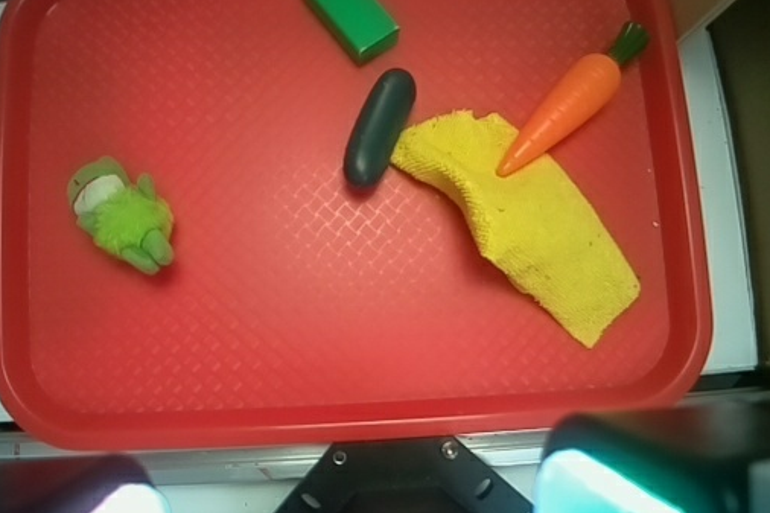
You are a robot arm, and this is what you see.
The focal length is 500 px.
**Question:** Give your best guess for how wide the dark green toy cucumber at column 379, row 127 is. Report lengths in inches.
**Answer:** 1.0in

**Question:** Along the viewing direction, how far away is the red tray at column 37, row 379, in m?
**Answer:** 0.286m

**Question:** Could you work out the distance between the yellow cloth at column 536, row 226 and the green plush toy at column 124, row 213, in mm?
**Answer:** 219mm

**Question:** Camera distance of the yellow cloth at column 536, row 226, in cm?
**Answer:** 26.0cm

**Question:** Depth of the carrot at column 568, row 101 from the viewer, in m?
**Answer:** 0.278m

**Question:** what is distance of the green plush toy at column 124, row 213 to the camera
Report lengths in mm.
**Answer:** 267mm

